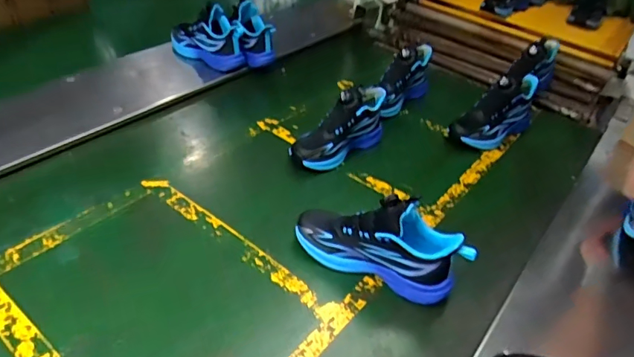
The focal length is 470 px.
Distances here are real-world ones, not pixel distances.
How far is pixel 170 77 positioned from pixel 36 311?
718 millimetres

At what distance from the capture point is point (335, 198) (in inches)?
36.96

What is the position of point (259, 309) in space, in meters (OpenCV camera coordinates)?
(-0.082, 0.186, 0.675)

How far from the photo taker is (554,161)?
1.177 meters

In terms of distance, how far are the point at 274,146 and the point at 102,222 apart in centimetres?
37.4

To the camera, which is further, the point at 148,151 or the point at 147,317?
the point at 148,151

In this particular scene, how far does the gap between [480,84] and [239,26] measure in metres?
0.782

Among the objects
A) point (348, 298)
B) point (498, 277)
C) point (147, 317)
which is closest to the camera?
point (147, 317)

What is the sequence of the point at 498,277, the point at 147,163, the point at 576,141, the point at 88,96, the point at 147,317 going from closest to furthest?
the point at 147,317
the point at 498,277
the point at 147,163
the point at 88,96
the point at 576,141

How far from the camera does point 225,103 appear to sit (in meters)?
1.163

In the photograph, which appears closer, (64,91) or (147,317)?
(147,317)

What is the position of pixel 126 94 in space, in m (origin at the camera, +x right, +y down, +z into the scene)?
(-0.447, -0.196, 1.111)

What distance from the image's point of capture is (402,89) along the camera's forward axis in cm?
122.2

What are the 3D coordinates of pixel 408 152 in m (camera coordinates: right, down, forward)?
(0.243, -0.070, 1.263)

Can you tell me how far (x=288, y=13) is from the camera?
5.737ft

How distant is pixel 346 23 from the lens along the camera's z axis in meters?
1.722

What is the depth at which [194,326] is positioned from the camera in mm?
642

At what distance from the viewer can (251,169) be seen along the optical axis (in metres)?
0.985

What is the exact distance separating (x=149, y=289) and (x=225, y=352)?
0.152 meters

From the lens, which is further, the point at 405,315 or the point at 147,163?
the point at 147,163

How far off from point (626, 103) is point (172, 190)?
4.536 ft

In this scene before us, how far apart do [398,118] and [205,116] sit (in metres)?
0.502

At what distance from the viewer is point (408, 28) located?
5.943 ft
